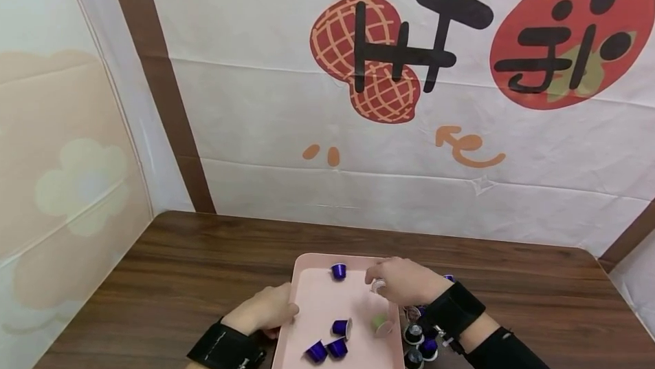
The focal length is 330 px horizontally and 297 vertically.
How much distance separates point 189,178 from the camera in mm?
708

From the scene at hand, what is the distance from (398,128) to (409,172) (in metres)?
0.11

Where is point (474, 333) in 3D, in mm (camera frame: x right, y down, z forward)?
(176, 200, 367)

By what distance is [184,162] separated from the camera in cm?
68.0

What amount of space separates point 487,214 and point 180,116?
0.64 m

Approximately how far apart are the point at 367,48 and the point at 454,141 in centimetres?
24.2

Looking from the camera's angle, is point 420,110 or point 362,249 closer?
point 420,110

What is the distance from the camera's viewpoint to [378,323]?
533 millimetres

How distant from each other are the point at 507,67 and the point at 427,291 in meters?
0.41

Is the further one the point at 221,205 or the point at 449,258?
the point at 221,205

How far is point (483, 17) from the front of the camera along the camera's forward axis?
0.47 metres

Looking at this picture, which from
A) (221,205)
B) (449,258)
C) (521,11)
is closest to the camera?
(521,11)

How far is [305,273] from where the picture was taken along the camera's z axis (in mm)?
623

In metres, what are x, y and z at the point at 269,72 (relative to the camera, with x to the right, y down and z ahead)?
(-0.085, -0.187, 0.532)

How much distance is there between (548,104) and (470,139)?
0.14 metres

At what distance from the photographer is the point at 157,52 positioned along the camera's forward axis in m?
0.54

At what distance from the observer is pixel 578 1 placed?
1.467ft

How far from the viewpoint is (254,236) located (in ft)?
2.38

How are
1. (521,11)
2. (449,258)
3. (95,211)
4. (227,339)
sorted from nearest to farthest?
(227,339) < (521,11) < (95,211) < (449,258)

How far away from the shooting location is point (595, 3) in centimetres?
44.6

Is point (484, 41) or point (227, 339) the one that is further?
point (484, 41)

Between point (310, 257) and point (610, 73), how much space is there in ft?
2.04

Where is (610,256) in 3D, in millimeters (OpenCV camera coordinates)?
(693, 193, 720)
